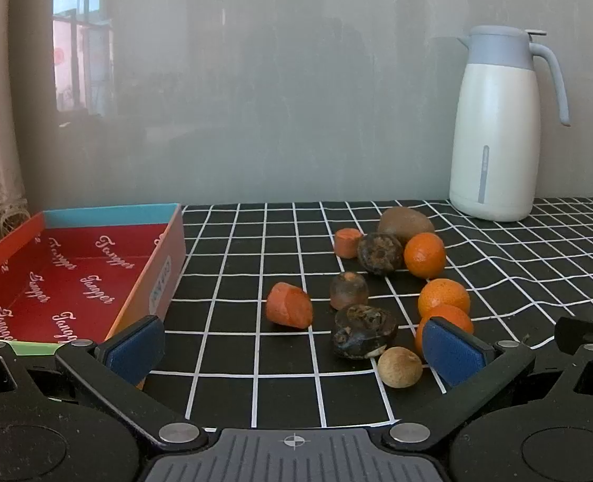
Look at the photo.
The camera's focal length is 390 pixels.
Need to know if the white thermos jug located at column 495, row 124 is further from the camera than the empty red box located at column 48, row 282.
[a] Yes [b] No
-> [a]
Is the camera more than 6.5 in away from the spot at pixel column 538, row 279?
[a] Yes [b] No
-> [a]
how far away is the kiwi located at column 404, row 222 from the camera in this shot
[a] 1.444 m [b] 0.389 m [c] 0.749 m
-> [b]
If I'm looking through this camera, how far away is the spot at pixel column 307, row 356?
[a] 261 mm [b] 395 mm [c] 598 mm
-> [a]
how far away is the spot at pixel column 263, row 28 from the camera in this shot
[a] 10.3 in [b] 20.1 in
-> [b]
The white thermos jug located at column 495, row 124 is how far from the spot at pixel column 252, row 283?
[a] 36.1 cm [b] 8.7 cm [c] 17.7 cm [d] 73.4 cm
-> [a]
